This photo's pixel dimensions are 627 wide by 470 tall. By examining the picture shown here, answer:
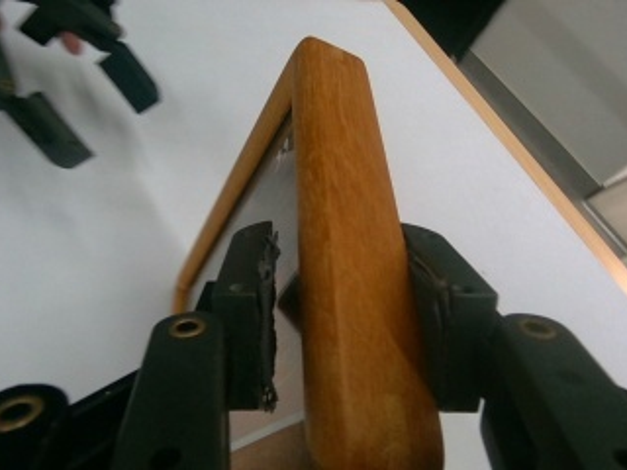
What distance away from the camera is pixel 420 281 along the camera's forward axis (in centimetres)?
8.3

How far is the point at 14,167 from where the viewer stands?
0.835 ft

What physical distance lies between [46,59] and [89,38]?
87 millimetres

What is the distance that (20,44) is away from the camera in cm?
30.4

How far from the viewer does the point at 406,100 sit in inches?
16.81

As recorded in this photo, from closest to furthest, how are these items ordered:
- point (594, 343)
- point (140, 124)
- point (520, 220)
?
1. point (140, 124)
2. point (594, 343)
3. point (520, 220)

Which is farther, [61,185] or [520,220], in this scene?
[520,220]

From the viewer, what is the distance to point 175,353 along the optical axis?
63 millimetres

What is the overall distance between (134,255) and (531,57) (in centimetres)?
189.3

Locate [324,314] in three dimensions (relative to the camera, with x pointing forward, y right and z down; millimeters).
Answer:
(76, 2, 14)

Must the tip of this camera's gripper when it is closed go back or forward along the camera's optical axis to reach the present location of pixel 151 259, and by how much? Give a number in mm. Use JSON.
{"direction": "forward", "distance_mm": 142}

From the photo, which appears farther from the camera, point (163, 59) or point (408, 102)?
point (408, 102)

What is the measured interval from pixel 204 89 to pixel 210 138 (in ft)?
0.17

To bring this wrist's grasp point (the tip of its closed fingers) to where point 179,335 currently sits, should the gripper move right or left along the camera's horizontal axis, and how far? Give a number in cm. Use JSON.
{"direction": "left", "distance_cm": 2.6}

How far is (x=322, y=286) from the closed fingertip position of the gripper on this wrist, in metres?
0.03

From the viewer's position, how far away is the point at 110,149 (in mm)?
285

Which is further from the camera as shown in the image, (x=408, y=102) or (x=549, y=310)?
(x=408, y=102)

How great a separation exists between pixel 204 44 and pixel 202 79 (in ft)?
0.15

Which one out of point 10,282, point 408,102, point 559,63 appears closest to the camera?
point 10,282

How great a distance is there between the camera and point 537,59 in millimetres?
1694

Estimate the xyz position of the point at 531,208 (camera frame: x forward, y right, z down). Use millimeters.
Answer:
(403, 203, -25)

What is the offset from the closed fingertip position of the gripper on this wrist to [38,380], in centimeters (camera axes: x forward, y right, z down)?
(9.0, -14.0, 6.5)

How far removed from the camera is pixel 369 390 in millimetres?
70

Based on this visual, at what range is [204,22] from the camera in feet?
1.28

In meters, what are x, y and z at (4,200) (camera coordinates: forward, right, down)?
(0.242, -0.181, -0.020)

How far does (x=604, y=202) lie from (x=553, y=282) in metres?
1.67
